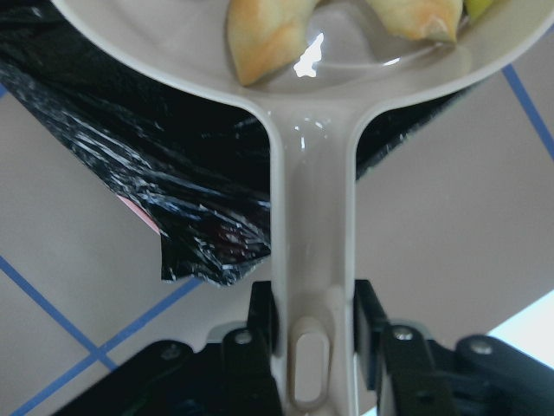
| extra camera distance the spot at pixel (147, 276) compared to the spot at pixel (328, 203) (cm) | 23.5 |
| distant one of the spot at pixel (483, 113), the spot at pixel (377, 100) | spot at pixel (483, 113) |
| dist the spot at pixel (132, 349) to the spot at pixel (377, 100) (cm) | 36.4 |
